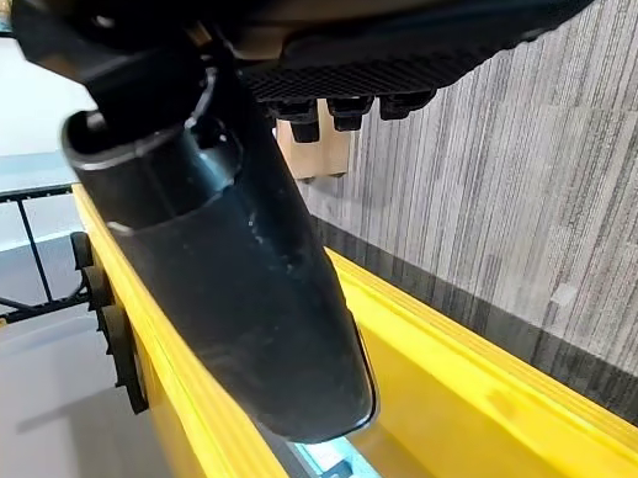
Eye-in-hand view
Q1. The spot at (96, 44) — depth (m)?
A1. I'd estimate 0.049 metres.

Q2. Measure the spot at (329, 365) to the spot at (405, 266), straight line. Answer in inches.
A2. Approximately 36.0 inches.

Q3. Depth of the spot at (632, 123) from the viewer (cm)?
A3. That's 54.1 centimetres.

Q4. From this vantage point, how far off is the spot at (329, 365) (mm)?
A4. The depth is 84 millimetres.

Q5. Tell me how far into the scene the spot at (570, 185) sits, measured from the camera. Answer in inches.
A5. It's roughly 24.9 inches from the lens.

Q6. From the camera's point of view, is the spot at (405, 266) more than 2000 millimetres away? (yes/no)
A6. no

